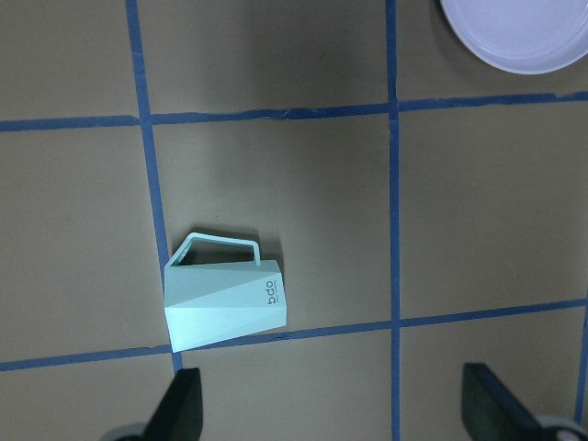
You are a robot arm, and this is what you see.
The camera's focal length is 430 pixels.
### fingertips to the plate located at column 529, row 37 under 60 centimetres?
Yep.

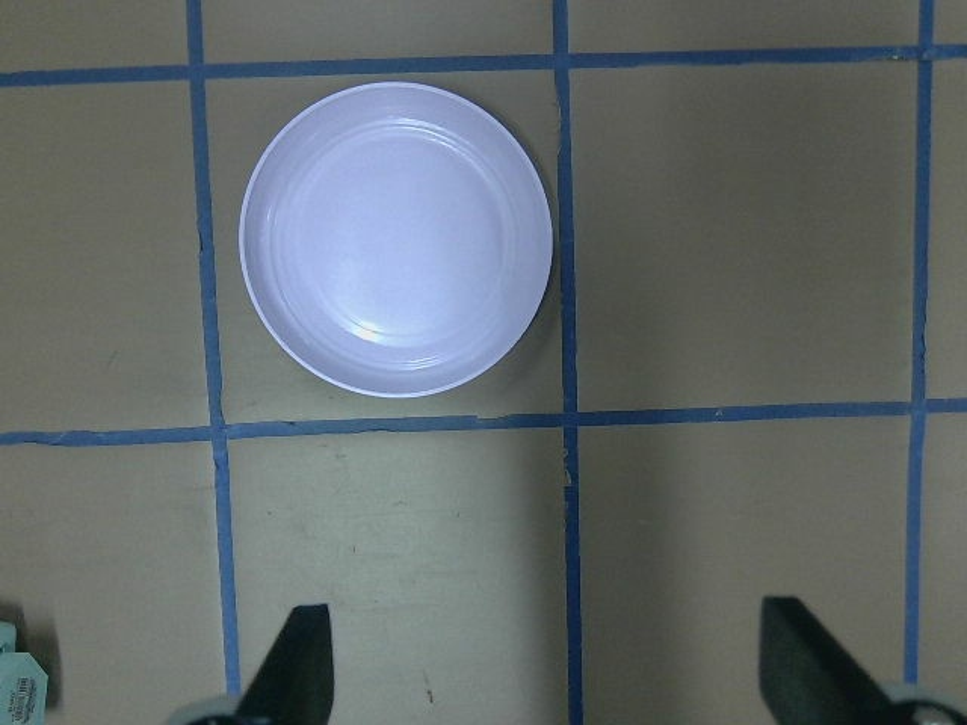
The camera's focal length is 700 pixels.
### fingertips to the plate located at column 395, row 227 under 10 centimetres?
Nope.

